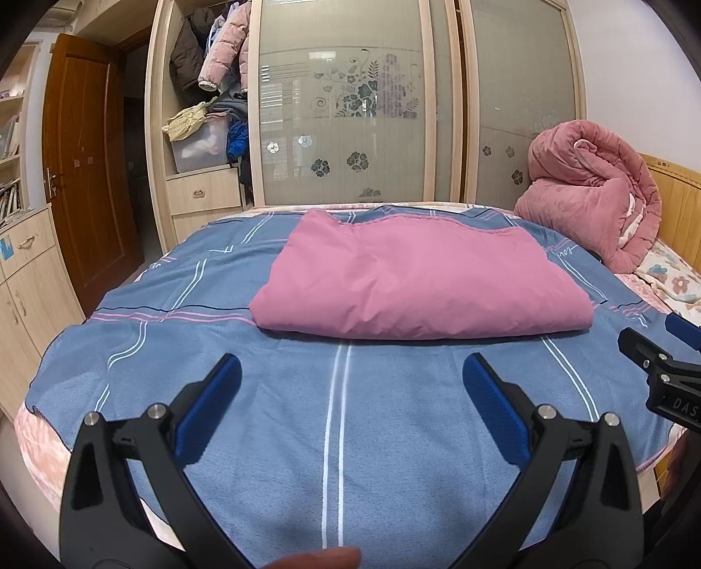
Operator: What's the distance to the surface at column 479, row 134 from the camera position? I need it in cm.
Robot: ~106.1 cm
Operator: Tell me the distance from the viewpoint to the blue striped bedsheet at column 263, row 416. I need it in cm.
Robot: ~22.6 cm
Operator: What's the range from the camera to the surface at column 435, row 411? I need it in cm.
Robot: ~23.2 cm
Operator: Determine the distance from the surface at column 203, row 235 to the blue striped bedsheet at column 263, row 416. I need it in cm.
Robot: ~76.4 cm
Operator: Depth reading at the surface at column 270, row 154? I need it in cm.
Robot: ~108.8 cm
